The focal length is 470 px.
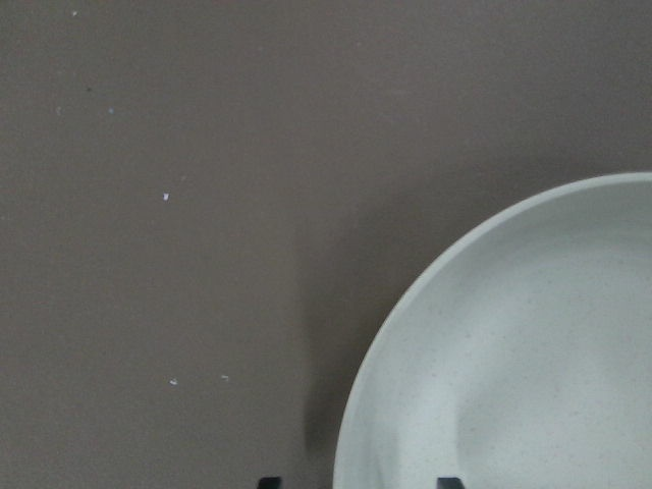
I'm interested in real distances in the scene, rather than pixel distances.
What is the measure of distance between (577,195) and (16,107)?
0.630 feet

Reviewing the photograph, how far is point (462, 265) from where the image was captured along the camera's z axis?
0.156 meters

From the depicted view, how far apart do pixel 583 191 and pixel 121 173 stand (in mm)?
156

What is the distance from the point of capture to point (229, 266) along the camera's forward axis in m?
0.168

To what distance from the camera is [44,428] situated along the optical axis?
0.165m

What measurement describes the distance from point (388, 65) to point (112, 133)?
3.95 inches

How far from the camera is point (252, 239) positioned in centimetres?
16.8

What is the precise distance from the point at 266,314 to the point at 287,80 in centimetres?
8.3

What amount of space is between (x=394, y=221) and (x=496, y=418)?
0.079m

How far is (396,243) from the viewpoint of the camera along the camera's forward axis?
0.559 feet

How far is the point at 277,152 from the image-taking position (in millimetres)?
168

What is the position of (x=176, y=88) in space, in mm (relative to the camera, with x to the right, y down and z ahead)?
(-52, -56, 166)

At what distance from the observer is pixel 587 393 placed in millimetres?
169

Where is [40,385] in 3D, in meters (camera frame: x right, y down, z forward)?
(-0.100, 0.048, 0.165)

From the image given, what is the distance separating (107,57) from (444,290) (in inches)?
5.56

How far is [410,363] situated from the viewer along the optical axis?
159 mm

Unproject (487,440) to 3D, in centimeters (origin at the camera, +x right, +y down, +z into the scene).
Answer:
(5.7, 6.9, 16.8)

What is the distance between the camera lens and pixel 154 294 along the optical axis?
166mm
